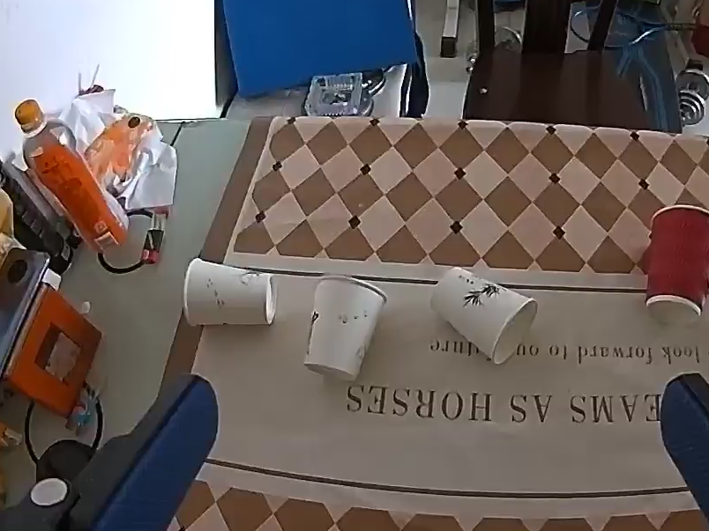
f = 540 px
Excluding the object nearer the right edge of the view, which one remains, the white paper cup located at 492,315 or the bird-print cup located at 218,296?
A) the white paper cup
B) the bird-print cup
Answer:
B)
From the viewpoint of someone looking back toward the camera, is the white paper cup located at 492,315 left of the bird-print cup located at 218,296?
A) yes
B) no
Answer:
A)
